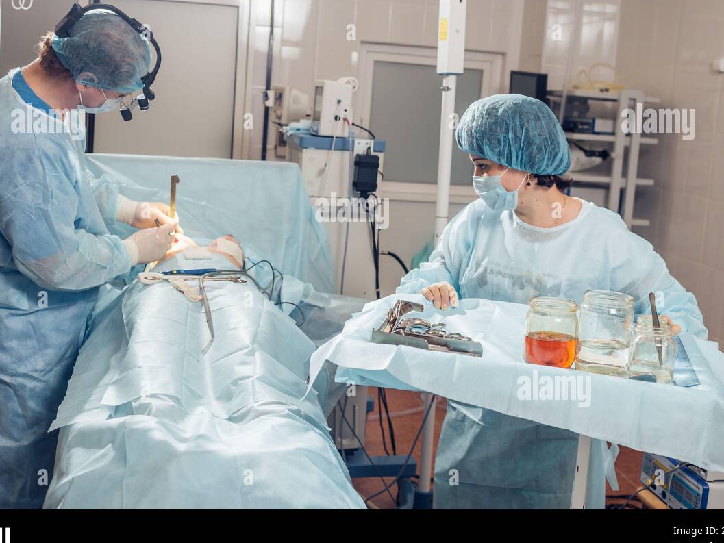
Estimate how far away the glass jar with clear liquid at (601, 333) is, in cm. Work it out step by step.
Edges: (608, 290), (601, 374)
Real span ≈ 15.9 cm
Span in the image = √((608 - 601)² + (374 - 290)²) = 84 px
Focal length ≈ 820 px
Depth = focal length × real span / span in the image = 820 × 15.9 / 84 = 155.2 cm
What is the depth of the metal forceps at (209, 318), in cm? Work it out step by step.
Edges: (246, 274), (202, 352)
Real span ≈ 25.1 cm
Span in the image = √((246 - 202)² + (352 - 274)²) = 90 px
Depth = focal length × real span / span in the image = 820 × 25.1 / 90 = 228.7 cm
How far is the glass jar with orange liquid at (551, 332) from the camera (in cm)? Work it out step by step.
Edges: (552, 297), (552, 367)
Real span ≈ 12.9 cm
Span in the image = 367 - 297 = 70 px
Depth = focal length × real span / span in the image = 820 × 12.9 / 70 = 151.1 cm
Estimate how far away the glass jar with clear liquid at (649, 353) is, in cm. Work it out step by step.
Edges: (662, 315), (656, 382)
Real span ≈ 12.0 cm
Span in the image = √((662 - 656)² + (382 - 315)²) = 67 px
Depth = focal length × real span / span in the image = 820 × 12.0 / 67 = 146.9 cm
